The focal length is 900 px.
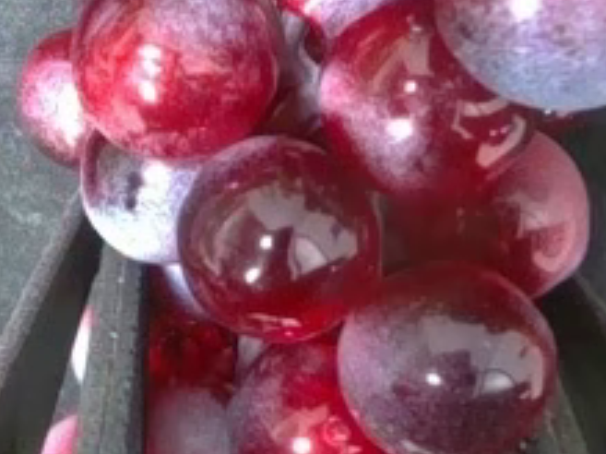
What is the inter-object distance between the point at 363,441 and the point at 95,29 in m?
0.047

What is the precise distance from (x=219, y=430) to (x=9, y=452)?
0.093ft

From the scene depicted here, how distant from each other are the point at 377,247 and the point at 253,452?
2.6cm

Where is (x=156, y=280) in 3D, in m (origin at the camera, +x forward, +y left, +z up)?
(0.104, 0.017, -0.006)

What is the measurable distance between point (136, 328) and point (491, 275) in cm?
3.7

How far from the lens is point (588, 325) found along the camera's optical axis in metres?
0.095

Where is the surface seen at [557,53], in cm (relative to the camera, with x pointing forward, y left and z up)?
(6.8, -1.9, 1.3)

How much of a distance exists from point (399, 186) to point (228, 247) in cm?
1.6

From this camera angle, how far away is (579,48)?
0.068 meters

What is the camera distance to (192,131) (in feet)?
0.266

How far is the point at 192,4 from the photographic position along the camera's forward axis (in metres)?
0.079

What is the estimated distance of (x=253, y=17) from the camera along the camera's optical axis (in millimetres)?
83

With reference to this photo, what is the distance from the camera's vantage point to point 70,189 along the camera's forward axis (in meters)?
0.133

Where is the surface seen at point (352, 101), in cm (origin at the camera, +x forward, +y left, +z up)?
(8.1, -0.4, 1.1)

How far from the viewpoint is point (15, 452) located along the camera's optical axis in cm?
8.0

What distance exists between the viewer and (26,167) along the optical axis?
13.2 centimetres

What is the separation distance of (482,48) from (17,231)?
0.290 feet

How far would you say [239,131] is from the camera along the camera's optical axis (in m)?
0.085
